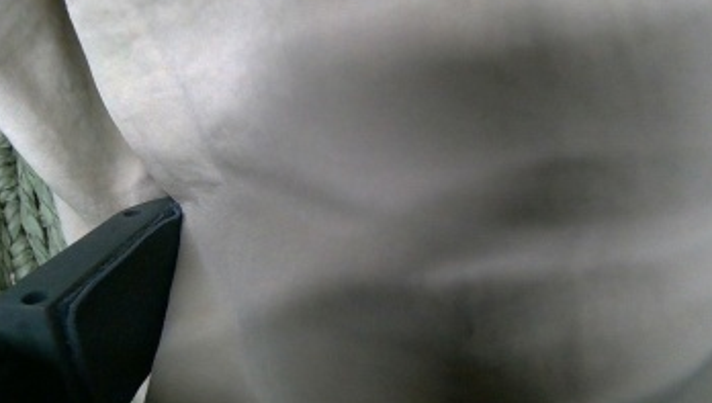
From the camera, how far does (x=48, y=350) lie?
0.203 feet

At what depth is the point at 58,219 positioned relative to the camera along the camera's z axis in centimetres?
12.6

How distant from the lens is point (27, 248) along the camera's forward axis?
0.424ft

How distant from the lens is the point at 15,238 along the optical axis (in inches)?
5.05

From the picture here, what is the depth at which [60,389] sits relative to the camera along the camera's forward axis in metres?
0.063

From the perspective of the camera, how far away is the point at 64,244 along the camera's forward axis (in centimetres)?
12.7

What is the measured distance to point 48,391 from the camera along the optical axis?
63 mm
